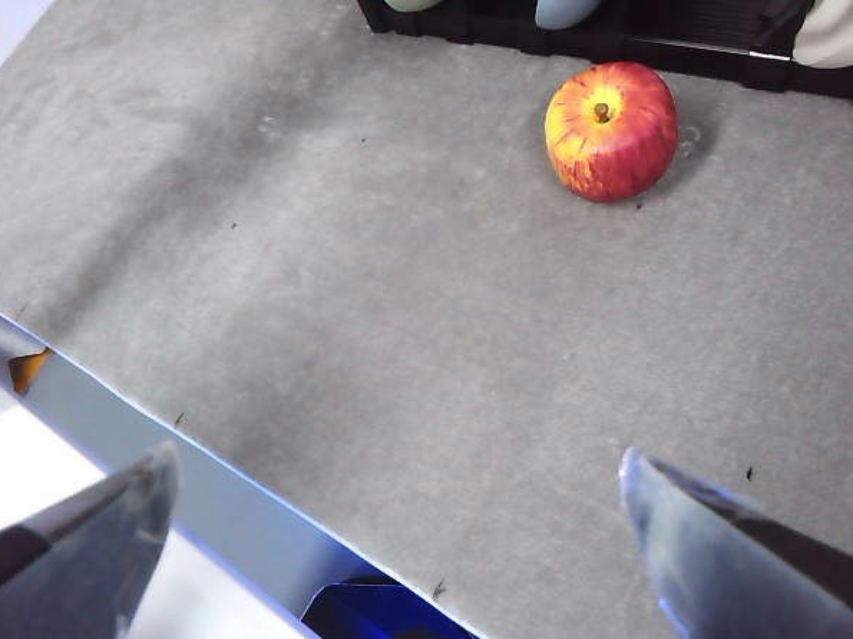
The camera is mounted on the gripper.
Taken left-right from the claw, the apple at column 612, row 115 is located 11 centimeters right.
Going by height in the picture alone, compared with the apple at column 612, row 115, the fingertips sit lower.
